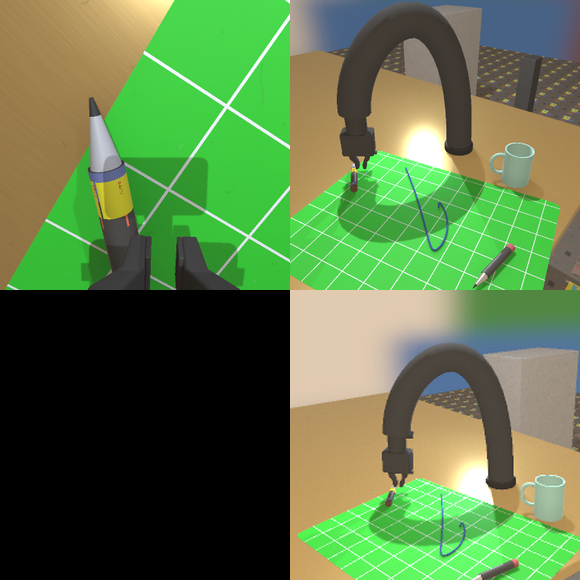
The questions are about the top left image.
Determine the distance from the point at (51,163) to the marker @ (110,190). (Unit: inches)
1.5
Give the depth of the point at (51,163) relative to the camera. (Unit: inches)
6.5
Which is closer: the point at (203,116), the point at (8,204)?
point at (203,116)
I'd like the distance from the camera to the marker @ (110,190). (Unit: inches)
5.7
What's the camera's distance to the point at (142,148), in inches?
6.2
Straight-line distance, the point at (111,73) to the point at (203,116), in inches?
1.9
